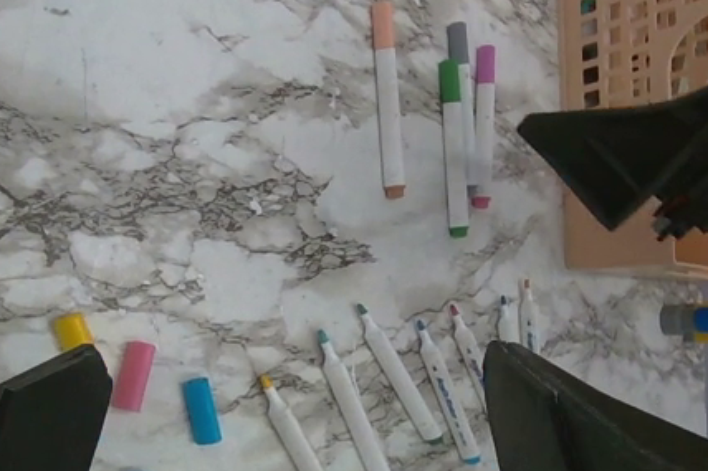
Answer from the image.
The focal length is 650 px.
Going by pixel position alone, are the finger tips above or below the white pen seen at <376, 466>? above
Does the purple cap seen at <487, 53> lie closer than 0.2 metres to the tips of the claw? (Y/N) N
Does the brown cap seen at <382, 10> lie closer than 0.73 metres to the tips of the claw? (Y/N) Y
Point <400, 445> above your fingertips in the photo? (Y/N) N
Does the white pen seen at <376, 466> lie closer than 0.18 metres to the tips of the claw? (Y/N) N
